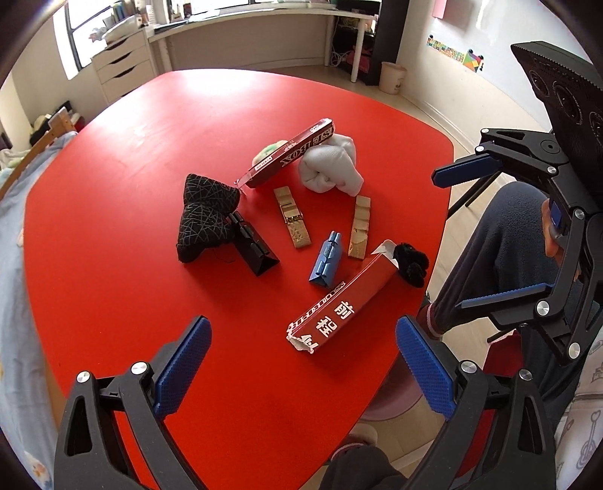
the spot at (226,396) z-depth = 11.7 cm
the spot at (284,385) / the spot at (296,130) distance = 24.4 cm
est. distance the spot at (358,113) to the spot at (259,312) = 27.3 cm
dist the spot at (291,253) to the spot at (282,175) = 8.0 cm
the spot at (284,385) z distance from camera = 12.2 cm
more distant of the spot at (291,253) / the spot at (282,175) = the spot at (282,175)
greater camera distance (the spot at (296,130), the spot at (259,312)) = the spot at (296,130)
the spot at (358,113) depth value = 26.0 cm
